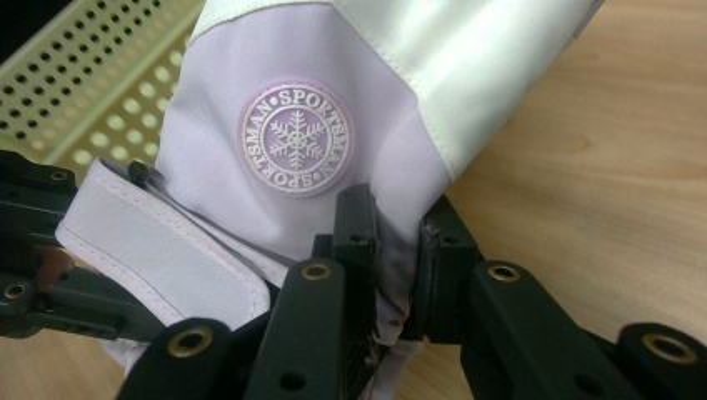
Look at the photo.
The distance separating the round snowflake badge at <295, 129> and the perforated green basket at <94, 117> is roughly 8.0 inches.
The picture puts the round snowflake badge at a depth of 3.5 inches.
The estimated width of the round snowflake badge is 1.1 inches.
